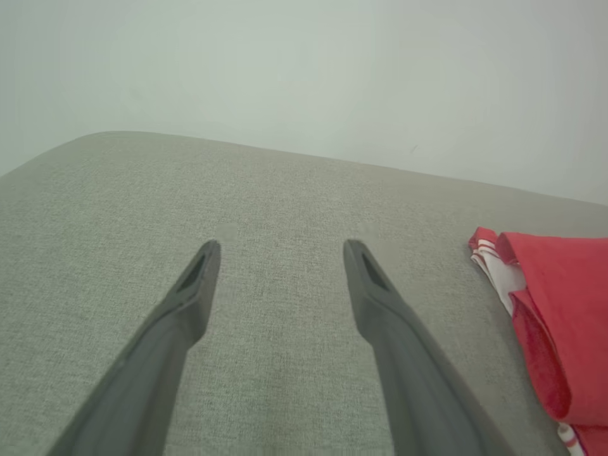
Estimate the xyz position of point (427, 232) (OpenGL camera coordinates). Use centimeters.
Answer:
(12.9, -0.5, -33.2)

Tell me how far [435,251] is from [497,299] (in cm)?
6.6

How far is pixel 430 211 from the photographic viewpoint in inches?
14.76

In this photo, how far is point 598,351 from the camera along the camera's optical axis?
0.207 metres

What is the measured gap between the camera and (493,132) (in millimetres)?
682

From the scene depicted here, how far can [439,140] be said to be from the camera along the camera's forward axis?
0.689m

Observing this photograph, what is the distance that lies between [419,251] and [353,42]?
18.43 inches

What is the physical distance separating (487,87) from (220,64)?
0.529m

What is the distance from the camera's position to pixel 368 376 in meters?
0.198

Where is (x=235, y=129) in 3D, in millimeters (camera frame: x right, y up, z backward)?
(-147, 214, -660)

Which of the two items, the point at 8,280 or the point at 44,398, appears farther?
the point at 8,280

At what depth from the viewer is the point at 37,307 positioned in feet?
0.609

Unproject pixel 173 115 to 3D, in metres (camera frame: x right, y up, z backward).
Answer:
(-0.277, 0.241, -0.638)

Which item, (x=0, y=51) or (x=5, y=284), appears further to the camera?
(x=0, y=51)

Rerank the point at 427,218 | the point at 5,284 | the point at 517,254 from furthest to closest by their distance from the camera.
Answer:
1. the point at 427,218
2. the point at 517,254
3. the point at 5,284

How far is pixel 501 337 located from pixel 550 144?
657mm

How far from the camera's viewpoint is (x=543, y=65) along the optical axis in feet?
2.026

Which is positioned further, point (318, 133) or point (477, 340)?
point (318, 133)

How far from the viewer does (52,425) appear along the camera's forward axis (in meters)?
0.139

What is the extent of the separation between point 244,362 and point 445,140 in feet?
2.181

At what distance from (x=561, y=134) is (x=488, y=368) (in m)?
0.700

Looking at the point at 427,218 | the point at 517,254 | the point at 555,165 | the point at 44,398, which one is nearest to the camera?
the point at 44,398

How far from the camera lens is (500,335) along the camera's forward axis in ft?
0.790
